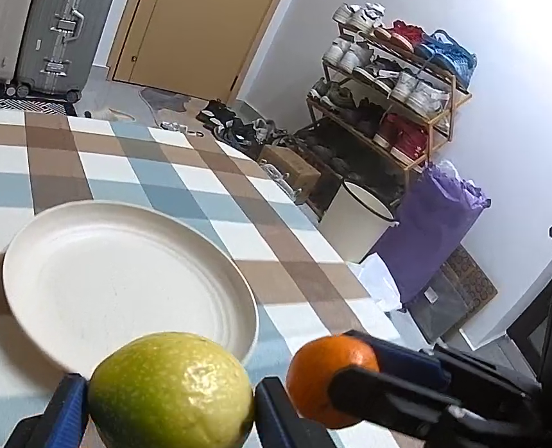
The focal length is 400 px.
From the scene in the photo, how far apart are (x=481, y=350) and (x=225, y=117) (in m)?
2.22

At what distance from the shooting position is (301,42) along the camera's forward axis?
110.17 inches

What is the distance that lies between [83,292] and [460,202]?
1.67 metres

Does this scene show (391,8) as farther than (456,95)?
Yes

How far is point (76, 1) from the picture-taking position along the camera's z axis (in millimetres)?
1593

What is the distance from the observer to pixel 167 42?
103.50 inches

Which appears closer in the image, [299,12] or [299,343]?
[299,343]

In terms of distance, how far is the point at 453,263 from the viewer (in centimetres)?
190.0

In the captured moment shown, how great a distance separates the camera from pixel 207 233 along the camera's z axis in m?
0.53

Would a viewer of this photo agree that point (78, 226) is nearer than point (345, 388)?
No

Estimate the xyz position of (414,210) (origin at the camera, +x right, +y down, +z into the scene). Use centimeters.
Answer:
(66.4, -7.7, 179.6)

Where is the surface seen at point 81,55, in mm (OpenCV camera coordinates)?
(-969, -947, 1800)

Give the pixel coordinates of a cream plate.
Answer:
[29,290]

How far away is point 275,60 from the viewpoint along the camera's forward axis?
2998mm

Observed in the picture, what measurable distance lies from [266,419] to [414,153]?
2.00 meters

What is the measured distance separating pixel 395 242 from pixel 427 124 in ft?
1.99

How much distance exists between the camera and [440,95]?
1789mm

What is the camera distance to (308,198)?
220.4cm
